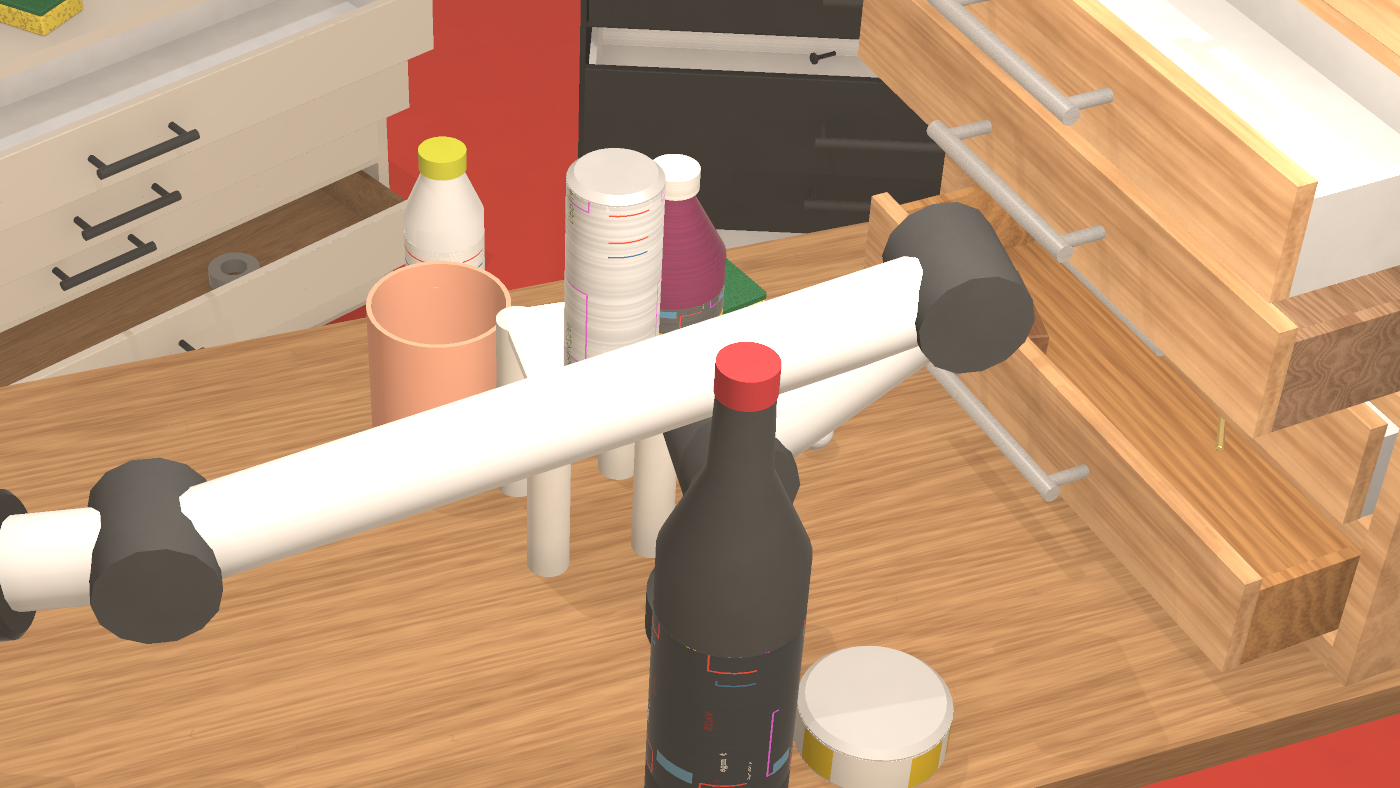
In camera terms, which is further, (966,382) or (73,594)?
(966,382)

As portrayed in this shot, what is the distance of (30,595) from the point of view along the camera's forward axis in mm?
1136

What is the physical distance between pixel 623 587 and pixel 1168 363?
357 millimetres

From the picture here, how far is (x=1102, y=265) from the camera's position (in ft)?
4.198

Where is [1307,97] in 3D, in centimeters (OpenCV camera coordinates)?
(33.3, -16.3, 128.4)

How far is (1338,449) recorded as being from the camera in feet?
4.163

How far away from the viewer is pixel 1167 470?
4.754 feet

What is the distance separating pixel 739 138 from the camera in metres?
2.653

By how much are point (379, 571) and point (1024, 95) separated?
0.463m

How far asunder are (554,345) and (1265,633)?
43.4 centimetres

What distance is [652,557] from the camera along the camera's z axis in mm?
1394

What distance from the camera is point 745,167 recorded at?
2.678 m

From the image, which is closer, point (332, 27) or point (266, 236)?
point (332, 27)

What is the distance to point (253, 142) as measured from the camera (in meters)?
2.542

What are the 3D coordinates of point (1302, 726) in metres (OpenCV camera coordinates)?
(0.343, 0.189, 1.332)

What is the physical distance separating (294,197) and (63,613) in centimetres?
144.9

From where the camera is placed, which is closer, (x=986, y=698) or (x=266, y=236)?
(x=986, y=698)

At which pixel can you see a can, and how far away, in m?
(612, 252), 1.243 m
